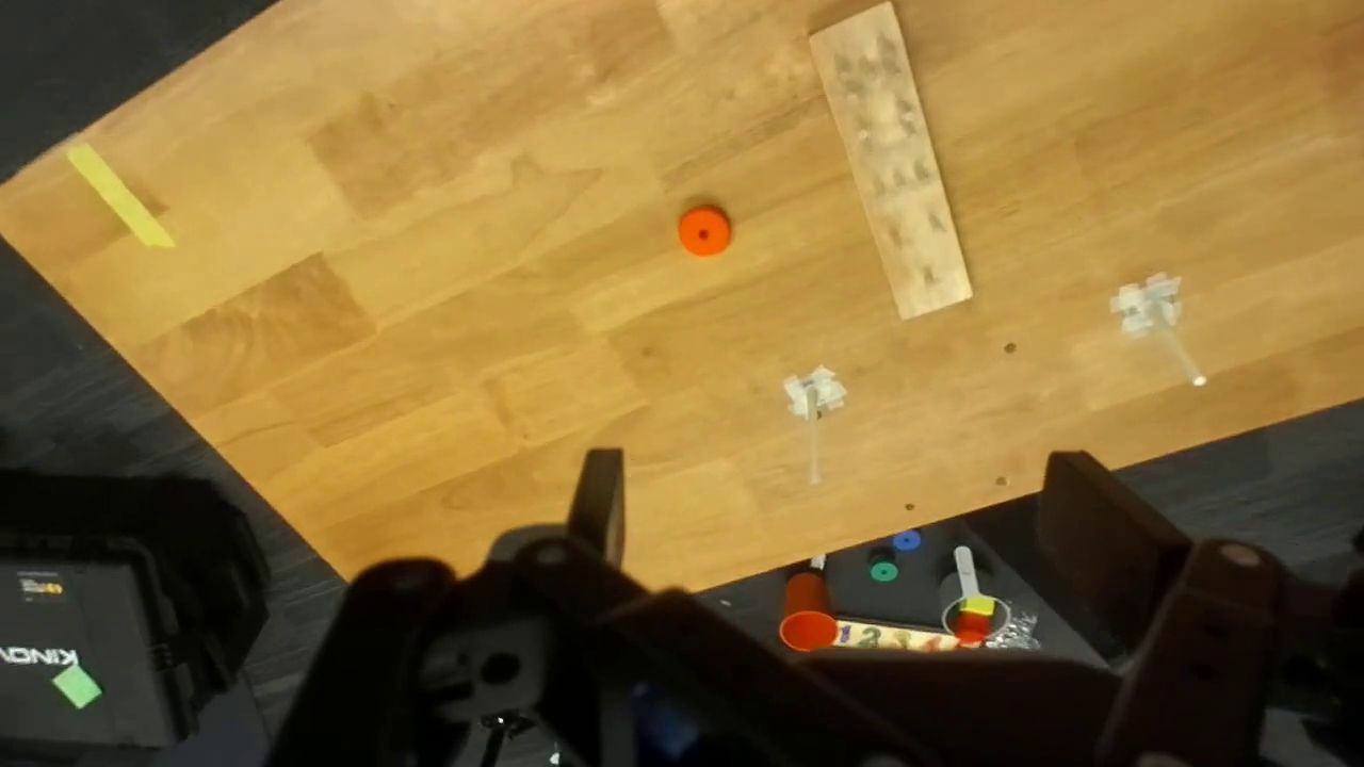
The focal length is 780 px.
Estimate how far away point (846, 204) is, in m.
0.556
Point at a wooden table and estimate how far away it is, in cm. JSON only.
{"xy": [448, 352], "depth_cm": 65.0}
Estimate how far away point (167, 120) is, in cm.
55.9
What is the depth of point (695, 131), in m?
0.535
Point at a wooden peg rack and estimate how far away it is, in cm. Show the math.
Location: (894, 181)
Opposite edges: (854, 175), (933, 148)
Apparent size = sqrt((933 - 854)^2 + (175 - 148)^2) = 83 px
True size ≈ 5.3 cm
Distance = focal length * true size / apparent size = 780 * 5.3 / 83 = 49.8 cm
